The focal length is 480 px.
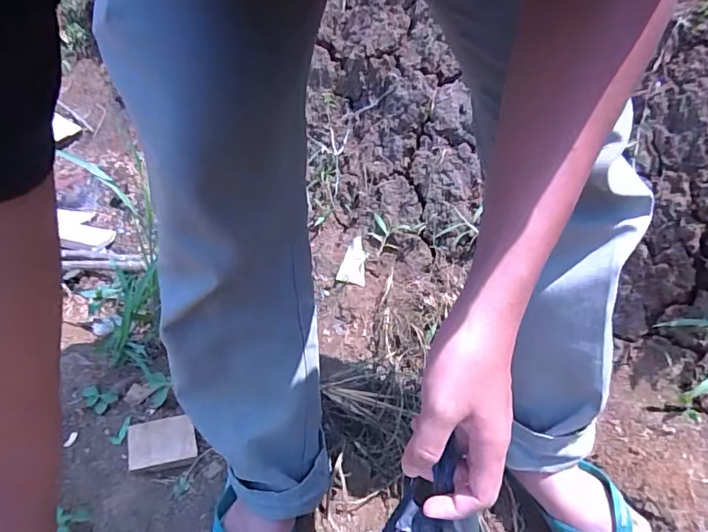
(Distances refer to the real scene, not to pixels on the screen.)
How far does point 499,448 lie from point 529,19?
11.40 inches

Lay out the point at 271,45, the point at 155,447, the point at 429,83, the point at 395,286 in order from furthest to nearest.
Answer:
the point at 429,83, the point at 395,286, the point at 155,447, the point at 271,45

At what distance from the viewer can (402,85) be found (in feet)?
3.561

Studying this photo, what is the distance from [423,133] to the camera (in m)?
1.031

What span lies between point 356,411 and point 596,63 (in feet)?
1.942

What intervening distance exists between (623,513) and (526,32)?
52.9cm

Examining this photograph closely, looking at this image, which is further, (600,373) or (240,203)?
(600,373)

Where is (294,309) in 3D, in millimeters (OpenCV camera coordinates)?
(-62, 46, 499)

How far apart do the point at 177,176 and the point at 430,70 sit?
0.844 m

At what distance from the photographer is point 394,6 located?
1.154 metres

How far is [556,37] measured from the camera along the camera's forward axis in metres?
0.311

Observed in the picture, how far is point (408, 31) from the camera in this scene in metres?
1.127

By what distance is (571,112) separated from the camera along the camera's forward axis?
298mm

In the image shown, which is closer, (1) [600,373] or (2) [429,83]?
(1) [600,373]

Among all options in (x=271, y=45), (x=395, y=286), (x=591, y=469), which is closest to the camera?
(x=271, y=45)

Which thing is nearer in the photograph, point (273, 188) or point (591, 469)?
point (273, 188)

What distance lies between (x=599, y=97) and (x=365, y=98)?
0.924 meters

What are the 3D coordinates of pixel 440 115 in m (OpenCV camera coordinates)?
(0.183, -0.316, 1.007)

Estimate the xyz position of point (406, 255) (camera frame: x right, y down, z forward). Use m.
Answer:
(0.106, -0.022, 0.968)

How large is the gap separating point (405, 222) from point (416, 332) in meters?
0.267

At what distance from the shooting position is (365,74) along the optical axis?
114.9 cm

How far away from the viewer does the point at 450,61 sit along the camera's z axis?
103.9cm

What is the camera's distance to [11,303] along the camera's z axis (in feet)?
0.628
